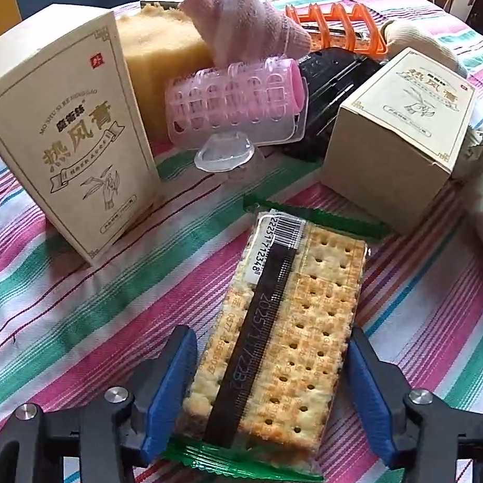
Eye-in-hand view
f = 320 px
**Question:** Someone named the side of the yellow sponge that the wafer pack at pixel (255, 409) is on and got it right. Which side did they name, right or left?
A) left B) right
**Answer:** B

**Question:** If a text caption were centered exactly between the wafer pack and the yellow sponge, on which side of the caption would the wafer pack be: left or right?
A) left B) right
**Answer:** B

